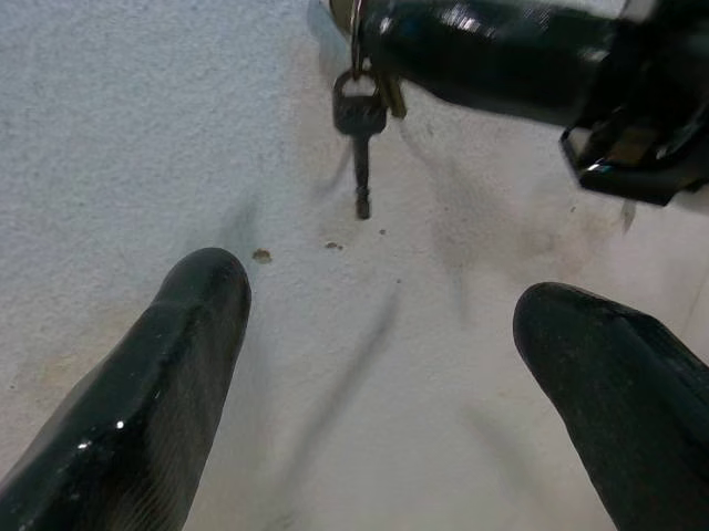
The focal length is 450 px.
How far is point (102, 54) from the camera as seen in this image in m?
0.14

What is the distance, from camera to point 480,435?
0.37m

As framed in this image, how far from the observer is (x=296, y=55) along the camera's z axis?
0.18 metres

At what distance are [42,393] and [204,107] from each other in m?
0.13

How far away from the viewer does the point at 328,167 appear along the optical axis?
203mm

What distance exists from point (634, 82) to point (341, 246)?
0.14 metres

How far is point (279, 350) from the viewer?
231mm

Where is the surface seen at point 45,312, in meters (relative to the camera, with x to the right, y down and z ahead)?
(-0.116, 0.019, 0.166)

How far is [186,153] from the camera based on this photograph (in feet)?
0.56

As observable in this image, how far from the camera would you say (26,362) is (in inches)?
6.65

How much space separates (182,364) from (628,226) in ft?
1.26

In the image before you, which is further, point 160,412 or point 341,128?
point 341,128

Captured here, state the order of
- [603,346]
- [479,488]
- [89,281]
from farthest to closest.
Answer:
[479,488] > [89,281] > [603,346]

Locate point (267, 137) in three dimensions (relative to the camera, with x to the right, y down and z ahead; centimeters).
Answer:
(-3.7, -5.0, 18.3)

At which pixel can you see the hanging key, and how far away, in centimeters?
(361, 127), 16.2 centimeters

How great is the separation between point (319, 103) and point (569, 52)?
0.10 m

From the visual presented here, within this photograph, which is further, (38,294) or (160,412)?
(38,294)

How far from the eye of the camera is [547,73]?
123 millimetres
